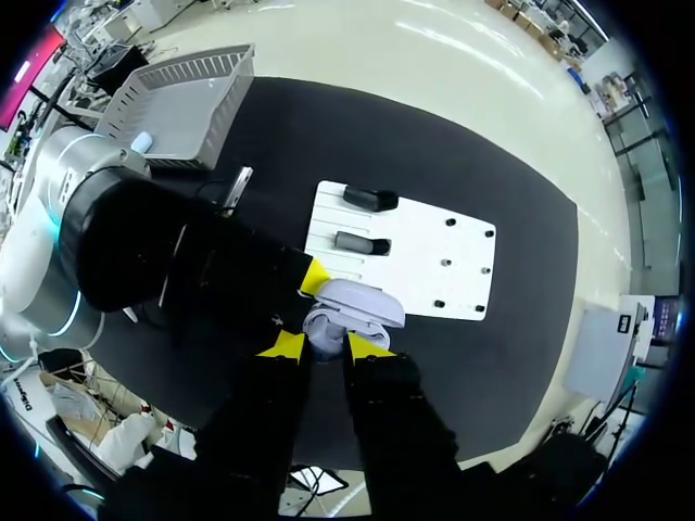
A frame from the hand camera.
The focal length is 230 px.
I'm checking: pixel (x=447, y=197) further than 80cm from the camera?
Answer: no
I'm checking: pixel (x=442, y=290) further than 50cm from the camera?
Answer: no
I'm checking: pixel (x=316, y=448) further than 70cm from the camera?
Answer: no
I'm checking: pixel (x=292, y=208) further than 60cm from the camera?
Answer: no
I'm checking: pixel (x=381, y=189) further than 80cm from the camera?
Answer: no
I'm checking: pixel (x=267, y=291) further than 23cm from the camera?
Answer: no
